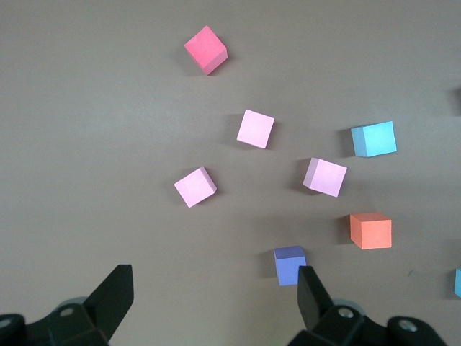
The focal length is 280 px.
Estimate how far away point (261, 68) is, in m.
0.602
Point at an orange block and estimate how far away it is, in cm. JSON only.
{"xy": [372, 227], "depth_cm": 57.3}
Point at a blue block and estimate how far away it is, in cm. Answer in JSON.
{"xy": [373, 140], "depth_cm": 55.4}
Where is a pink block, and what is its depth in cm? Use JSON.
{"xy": [205, 48], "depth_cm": 54.2}
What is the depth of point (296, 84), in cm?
60.4
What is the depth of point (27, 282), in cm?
66.3
